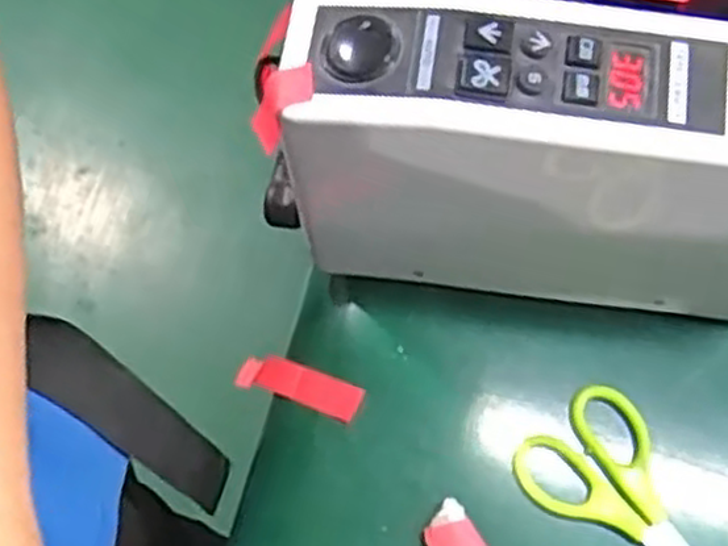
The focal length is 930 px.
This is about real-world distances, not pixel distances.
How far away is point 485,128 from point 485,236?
0.274 feet

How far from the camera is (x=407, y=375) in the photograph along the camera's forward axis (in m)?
0.42

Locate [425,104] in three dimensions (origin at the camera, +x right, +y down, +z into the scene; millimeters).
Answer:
(20, -54, 298)

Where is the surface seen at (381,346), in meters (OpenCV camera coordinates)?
(0.008, 0.033, 0.422)

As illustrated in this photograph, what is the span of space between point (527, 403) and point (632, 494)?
6.0 cm

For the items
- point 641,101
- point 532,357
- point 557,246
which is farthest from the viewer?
point 532,357

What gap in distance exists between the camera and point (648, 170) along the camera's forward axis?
299 millimetres

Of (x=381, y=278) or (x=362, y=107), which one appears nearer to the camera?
(x=362, y=107)

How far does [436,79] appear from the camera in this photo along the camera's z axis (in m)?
0.30

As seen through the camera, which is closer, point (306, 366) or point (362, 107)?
point (362, 107)

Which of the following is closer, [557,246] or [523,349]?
[557,246]

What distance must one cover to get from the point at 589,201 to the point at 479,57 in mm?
68

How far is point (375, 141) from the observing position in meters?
0.31

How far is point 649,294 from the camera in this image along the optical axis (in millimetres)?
398

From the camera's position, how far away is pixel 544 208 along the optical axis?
34.3 cm

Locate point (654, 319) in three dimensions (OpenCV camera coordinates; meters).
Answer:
(0.135, 0.021, 0.418)

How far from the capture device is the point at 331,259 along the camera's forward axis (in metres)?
0.41

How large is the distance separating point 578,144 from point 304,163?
9.7cm

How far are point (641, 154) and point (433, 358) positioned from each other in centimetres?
15.8

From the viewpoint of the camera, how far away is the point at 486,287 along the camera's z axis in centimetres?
41.8

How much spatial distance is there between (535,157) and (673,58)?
0.188 ft

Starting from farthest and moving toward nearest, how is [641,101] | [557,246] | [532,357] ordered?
1. [532,357]
2. [557,246]
3. [641,101]

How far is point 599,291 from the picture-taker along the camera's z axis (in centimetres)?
40.4
